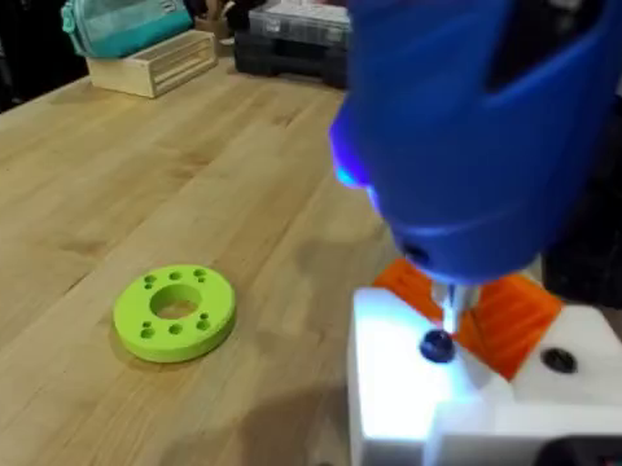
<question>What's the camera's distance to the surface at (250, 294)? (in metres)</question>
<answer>0.398</answer>
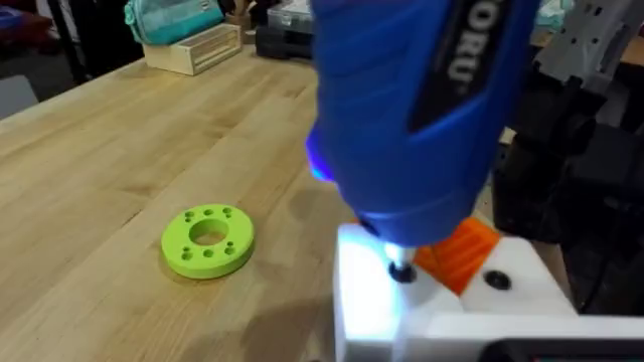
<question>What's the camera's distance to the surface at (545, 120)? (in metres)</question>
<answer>0.392</answer>
